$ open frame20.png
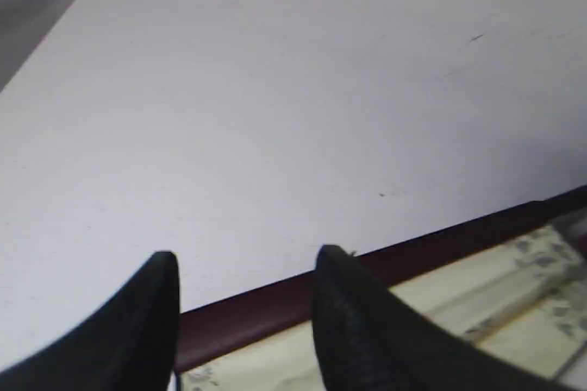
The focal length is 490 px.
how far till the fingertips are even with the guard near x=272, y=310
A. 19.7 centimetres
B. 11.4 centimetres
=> B. 11.4 centimetres
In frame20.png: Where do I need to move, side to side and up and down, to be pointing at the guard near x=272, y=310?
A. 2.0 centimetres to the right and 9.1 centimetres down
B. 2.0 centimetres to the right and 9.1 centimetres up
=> A. 2.0 centimetres to the right and 9.1 centimetres down
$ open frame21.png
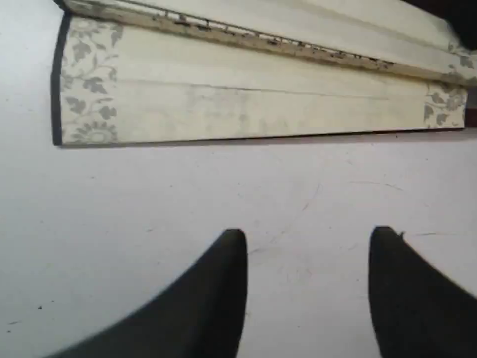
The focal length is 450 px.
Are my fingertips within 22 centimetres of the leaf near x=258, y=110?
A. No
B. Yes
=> B. Yes
